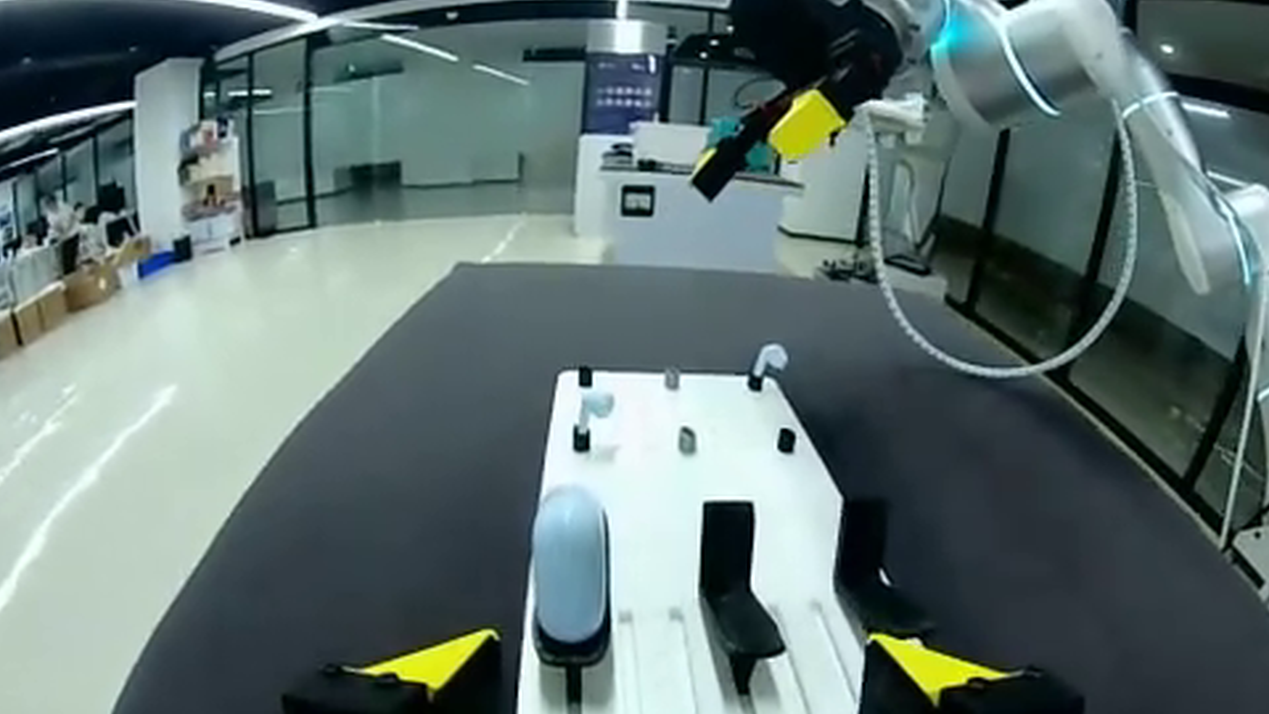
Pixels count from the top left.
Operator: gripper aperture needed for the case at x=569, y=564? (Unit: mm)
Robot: 24
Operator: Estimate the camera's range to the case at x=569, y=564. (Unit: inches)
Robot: 6.4
